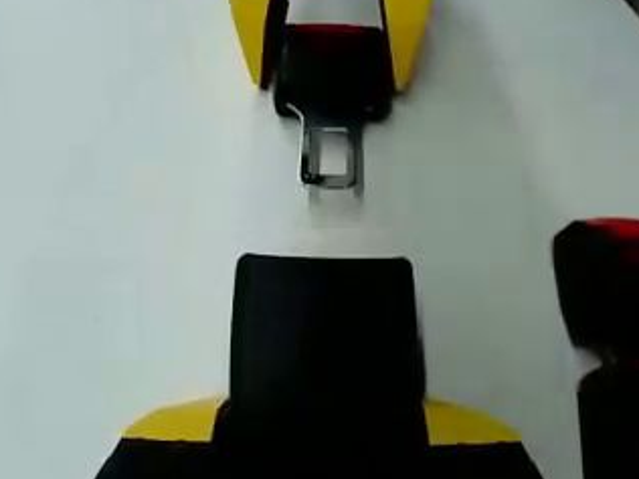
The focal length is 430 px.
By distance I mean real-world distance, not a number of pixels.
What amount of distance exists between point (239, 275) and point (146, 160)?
0.09m

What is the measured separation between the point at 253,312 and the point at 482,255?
90 mm

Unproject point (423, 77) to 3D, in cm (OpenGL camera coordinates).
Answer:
(5.1, 7.8, -19.4)

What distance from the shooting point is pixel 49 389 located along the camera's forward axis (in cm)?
12.8

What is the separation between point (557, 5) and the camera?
0.24 m

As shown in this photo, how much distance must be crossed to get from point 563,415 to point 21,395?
195 mm

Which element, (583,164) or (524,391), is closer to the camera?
(524,391)

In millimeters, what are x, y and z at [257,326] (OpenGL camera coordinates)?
(-15, -22, -105)

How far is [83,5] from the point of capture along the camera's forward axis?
0.784 ft

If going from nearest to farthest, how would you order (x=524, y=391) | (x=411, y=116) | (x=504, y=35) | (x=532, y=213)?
1. (x=524, y=391)
2. (x=532, y=213)
3. (x=411, y=116)
4. (x=504, y=35)

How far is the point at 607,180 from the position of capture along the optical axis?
0.17 meters

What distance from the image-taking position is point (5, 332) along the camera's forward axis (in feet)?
0.45

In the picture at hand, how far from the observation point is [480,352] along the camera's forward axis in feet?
0.44

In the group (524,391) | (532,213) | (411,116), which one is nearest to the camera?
(524,391)

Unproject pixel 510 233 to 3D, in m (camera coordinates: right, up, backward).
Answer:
(0.074, 0.001, -0.156)

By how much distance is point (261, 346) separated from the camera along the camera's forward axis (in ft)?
0.34

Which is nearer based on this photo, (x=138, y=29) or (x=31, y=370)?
(x=31, y=370)

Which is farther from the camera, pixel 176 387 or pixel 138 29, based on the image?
pixel 138 29

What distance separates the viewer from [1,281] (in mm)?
146

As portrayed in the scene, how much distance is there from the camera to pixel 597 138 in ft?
0.59

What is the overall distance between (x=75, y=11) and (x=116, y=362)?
24.9 centimetres

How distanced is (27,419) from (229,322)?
8.9 centimetres

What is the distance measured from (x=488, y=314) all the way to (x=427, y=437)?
0.07 metres
